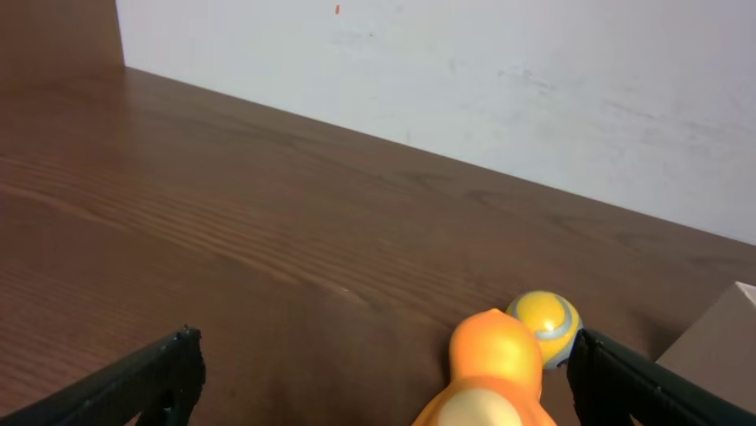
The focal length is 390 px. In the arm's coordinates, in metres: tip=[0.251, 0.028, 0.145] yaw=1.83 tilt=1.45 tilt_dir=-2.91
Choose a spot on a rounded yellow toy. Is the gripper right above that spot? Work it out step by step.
Rounded yellow toy: pixel (545, 311)
Where the gripper would land: below the image
Offset right in the image ~ 0.147 m
Offset up in the image ~ 0.135 m
Image right, in the arm's axes = (cos(yaw), sin(yaw)) = (cos(1.83), sin(1.83)) = (-0.256, 0.967)
Image up, in the arm's axes = (-sin(yaw), cos(yaw)) = (-0.967, -0.256)
Move = offset right * image right + offset up * image up = 0.147 * (-0.256, 0.967) + 0.135 * (-0.967, -0.256) = (-0.168, 0.108) m
New position = tip + move = (0.251, 0.028) + (-0.168, 0.108) = (0.083, 0.136) m
Distance to move = sqrt((-0.168)**2 + 0.108**2) = 0.200 m
Lined up (within 0.02 m)? 0.200 >= 0.02, so no
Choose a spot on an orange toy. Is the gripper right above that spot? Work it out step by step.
Orange toy: pixel (489, 397)
Where the gripper would land: below the image
Offset right in the image ~ 0.082 m
Offset up in the image ~ 0.055 m
Image right, in the arm's axes = (cos(yaw), sin(yaw)) = (cos(1.83), sin(1.83)) = (-0.256, 0.967)
Image up, in the arm's axes = (-sin(yaw), cos(yaw)) = (-0.967, -0.256)
Move = offset right * image right + offset up * image up = 0.082 * (-0.256, 0.967) + 0.055 * (-0.967, -0.256) = (-0.074, 0.065) m
New position = tip + move = (0.251, 0.028) + (-0.074, 0.065) = (0.177, 0.093) m
Distance to move = sqrt((-0.074)**2 + 0.065**2) = 0.098 m
Lined up (within 0.02 m)? 0.098 >= 0.02, so no
